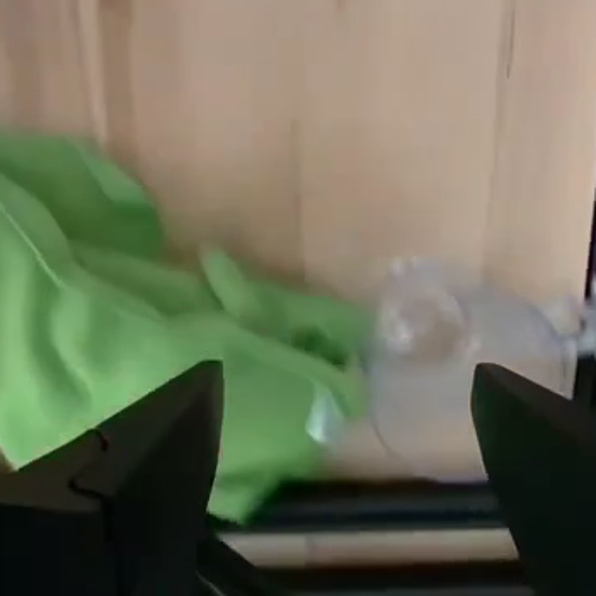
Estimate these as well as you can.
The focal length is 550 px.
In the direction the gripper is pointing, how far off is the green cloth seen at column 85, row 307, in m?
0.111
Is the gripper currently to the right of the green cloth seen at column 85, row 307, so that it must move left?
yes
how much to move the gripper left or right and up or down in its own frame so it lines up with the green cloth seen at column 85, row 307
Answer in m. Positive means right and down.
(-0.101, 0.026)
